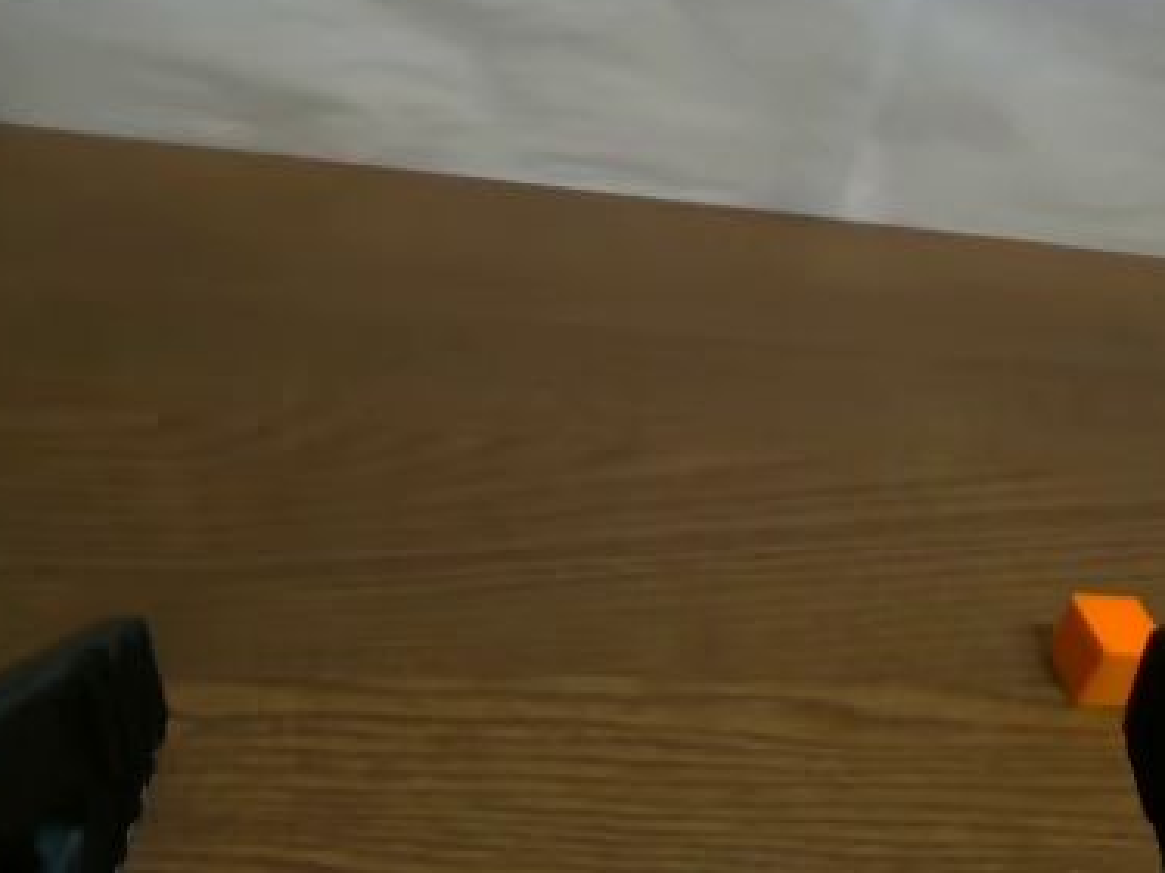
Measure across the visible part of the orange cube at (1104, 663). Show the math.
Real size ≈ 3.5 cm
Endpoints: (1104, 598), (1104, 703)
Size in the image = 703 − 598 = 105 px
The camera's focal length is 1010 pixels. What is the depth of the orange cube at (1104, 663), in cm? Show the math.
Depth = focal length × real size ÷ size in the image = 1010 × 3.5 ÷ 105 = 33.7 cm
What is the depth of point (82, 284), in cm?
45.1
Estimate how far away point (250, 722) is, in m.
0.280
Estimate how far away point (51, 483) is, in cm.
34.4
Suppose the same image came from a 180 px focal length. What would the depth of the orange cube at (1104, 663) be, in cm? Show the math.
Depth = focal length × real size ÷ size in the image = 180 × 3.5 ÷ 105 = 6.0 cm
